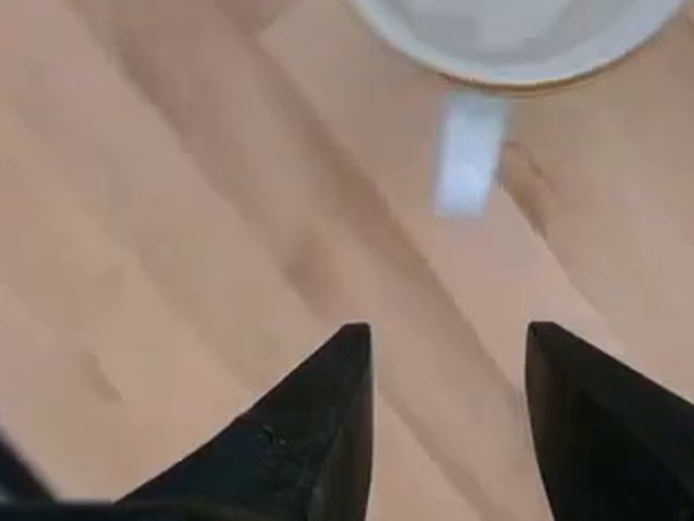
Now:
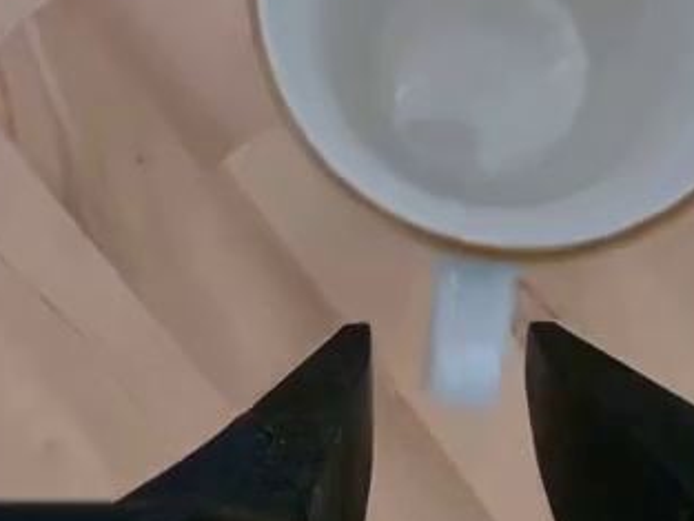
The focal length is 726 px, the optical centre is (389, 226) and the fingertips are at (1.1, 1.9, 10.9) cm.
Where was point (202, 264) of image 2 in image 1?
[242, 124]
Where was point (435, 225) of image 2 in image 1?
[444, 66]
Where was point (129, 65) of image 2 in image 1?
out of view
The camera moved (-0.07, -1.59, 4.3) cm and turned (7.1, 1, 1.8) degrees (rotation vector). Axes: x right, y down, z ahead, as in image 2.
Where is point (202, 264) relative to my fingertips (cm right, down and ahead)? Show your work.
Match in image 1: (242, 124)
Lens distortion: small
With the camera's turn undone = (242, 124) rotated by (-7.1, -1, -1.8) degrees = (228, 219)
Shift in y = 219 - 264 = -45 px
Pixels from centre = 219 - 226 = -7 px
Depth = (focal length * move down - pixels from centre * move ahead) / shift = (726 * (-1.59) - (-7) * 4.3) / (-45) = (-1154.34 - (-30.1)) / (-45) = -1124.24 / (-45) = 25.0 cm
Right of the camera = (x - centre x) * depth / focal length = (202 - 389) * 25.0 / 726 = -6.4 cm
Down from the camera = (y - centre y) * depth / focal length = (264 - 226) * 25.0 / 726 = 1.3 cm
From the fingertips = (right, down, depth) - fingertips = (-6.4, 1.3, 25.0) - (1.1, 1.9, 10.9) = (-7.5, -0.6, 14.1) cm
Is that point where the fingertips would close? no
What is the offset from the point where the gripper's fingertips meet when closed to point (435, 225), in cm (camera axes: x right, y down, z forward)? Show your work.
Match in image 1: (444, 66)
Lens distortion: small
With the camera's turn undone = (444, 66) rotated by (-7.1, -1, -1.8) degrees = (427, 157)
Shift in y = 157 - 225 = -68 px
Pixels from centre = 157 - 226 = -69 px
Depth = (focal length * move down - pixels from centre * move ahead) / shift = (726 * (-1.59) - (-69) * 4.3) / (-68) = (-1154.34 - (-296.7)) / (-68) = -857.64 / (-68) = 12.6 cm
Right of the camera = (x - centre x) * depth / focal length = (435 - 389) * 12.6 / 726 = 0.8 cm
Down from the camera = (y - centre y) * depth / focal length = (225 - 226) * 12.6 / 726 = 0.0 cm
From the fingertips = (right, down, depth) - fingertips = (0.8, 0.0, 12.6) - (1.1, 1.9, 10.9) = (-0.3, -1.9, 1.7) cm
Is that point where the fingertips would close? no
